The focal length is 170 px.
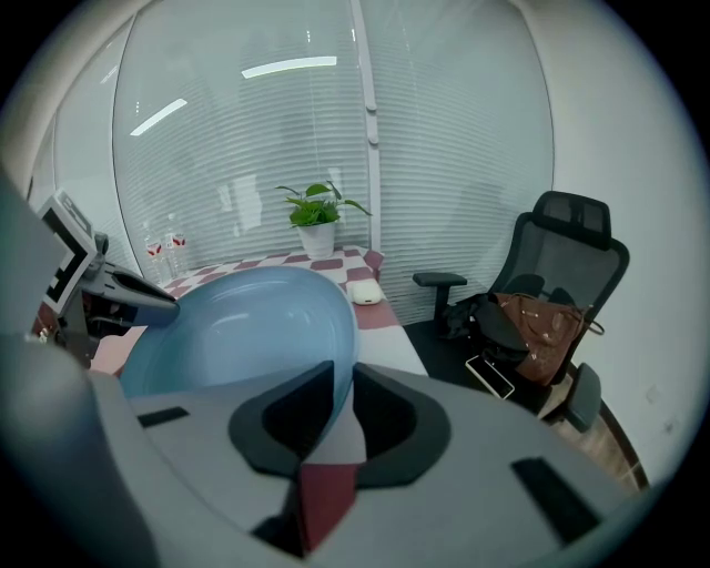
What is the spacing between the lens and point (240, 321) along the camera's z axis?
0.590 feet

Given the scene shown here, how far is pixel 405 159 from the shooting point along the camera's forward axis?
45.0 centimetres

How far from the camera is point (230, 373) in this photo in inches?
5.48

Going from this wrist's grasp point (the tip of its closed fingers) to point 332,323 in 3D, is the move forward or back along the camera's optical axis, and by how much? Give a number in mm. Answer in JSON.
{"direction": "forward", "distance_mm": 50}

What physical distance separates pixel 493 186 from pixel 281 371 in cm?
89.9

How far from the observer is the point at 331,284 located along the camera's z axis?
16.7cm

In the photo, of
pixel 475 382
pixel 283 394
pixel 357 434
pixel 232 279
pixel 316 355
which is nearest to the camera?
pixel 283 394

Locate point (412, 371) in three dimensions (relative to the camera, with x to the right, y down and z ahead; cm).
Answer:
(6.4, 8.9, 15.2)

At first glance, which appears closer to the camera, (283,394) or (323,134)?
(283,394)

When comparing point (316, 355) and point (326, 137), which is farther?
point (326, 137)

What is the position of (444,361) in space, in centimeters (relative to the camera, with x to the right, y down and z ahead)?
(30.9, 25.3, 46.9)

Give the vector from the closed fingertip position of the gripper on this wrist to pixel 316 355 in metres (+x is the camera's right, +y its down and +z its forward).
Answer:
(-0.022, 0.014, 0.039)

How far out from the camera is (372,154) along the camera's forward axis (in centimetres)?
42.6

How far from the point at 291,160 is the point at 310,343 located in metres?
0.535

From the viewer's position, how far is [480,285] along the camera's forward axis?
2.443 feet

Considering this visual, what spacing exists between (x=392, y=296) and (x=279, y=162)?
64.5cm

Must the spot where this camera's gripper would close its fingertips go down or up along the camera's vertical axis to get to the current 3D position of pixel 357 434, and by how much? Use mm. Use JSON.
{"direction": "down", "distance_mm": 64}

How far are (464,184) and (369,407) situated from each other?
74.3 centimetres

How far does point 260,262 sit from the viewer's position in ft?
1.588

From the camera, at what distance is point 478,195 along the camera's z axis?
1.729ft

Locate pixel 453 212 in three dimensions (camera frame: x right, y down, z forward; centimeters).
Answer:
(40.1, -27.0, 55.3)

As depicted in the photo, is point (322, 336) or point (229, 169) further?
point (229, 169)

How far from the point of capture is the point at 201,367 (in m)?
0.139

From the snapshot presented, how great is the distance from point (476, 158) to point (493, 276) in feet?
1.965

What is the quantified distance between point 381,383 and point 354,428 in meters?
0.077

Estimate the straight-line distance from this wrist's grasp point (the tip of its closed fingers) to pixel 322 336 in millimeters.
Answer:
50

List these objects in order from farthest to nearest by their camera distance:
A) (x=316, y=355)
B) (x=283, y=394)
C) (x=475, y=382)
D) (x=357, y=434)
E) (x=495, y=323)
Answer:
(x=495, y=323), (x=475, y=382), (x=316, y=355), (x=357, y=434), (x=283, y=394)
